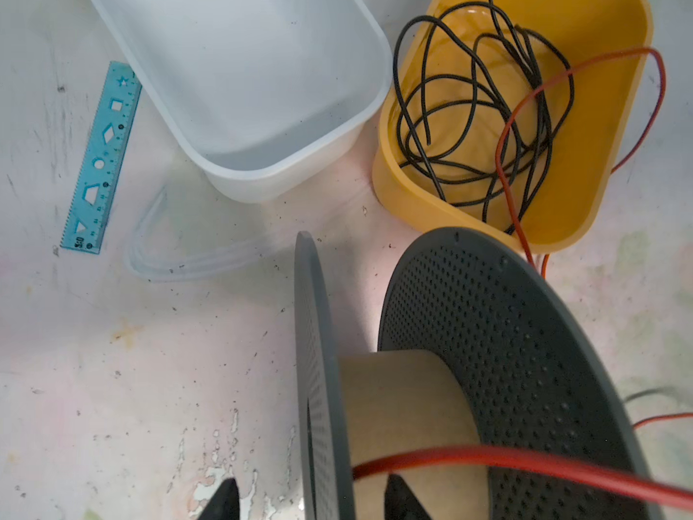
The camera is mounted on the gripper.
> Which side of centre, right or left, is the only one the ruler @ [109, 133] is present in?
left
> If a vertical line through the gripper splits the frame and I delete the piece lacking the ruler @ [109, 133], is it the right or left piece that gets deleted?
right
